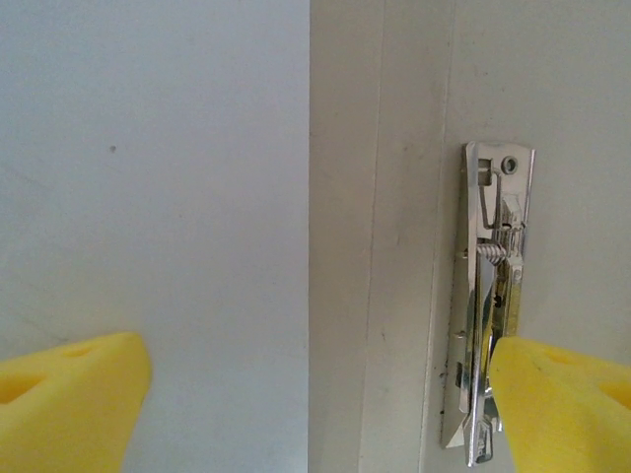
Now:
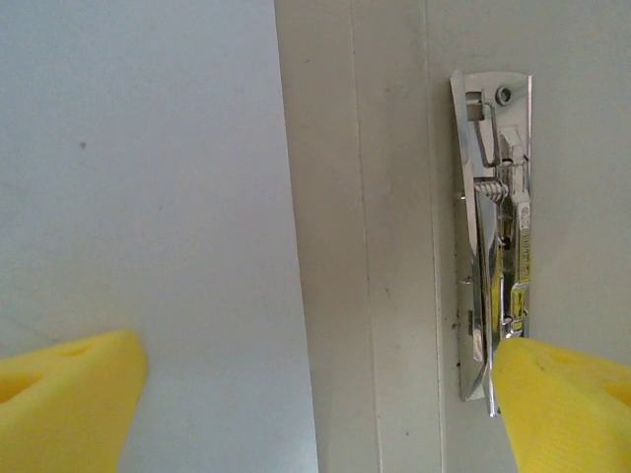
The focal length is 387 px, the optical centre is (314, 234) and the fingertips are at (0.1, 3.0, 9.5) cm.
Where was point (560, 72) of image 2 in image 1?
[559, 149]
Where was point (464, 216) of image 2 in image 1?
[465, 272]
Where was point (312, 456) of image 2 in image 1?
out of view
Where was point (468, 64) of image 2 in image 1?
[481, 133]
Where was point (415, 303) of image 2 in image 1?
[408, 350]
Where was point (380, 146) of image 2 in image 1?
[393, 199]
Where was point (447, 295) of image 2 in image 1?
[438, 345]
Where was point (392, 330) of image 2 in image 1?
[384, 374]
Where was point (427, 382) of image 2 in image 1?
[411, 428]
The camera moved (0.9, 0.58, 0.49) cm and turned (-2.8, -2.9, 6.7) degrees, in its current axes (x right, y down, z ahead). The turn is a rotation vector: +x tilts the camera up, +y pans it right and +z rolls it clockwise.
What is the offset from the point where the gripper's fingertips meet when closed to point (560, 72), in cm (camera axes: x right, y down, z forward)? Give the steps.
Match in image 1: (559, 149)
Lens distortion: small
Corrected for the turn = (559, 149) rotated by (2.8, 2.9, -6.7) degrees = (578, 95)
Disparity in y = 95 - 72 = 23 px
Pixels from centre = 95 - 234 = -139 px
Depth = (focal length * move down - pixels from centre * move ahead) / disparity = (387 * 0.58 - (-139) * 0.49) / 23 = (224.46 - (-68.11)) / 23 = 292.57 / 23 = 12.7 cm
Right of the camera ~ 8.2 cm
Down from the camera ~ -5.4 cm
From the fingertips = (right, down, depth) - fingertips = (8.2, -5.4, 12.7) - (0.1, 3.0, 9.5) = (8.1, -8.4, 3.2) cm
Between the fingers? no
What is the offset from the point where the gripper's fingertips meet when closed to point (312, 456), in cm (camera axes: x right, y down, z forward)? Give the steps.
Match in image 1: out of view, so can't triangulate
Estimated depth ~ 11.2 cm
Right of the camera = (x - centre x) * depth / focal length = (312 - 314) * 11.2 / 387 = -0.1 cm
Down from the camera = (y - centre y) * depth / focal length = (456 - 234) * 11.2 / 387 = 6.4 cm
From the fingertips = (right, down, depth) - fingertips = (-0.1, 6.4, 11.2) - (0.1, 3.0, 9.5) = (-0.2, 3.4, 1.7) cm
Between the fingers? no
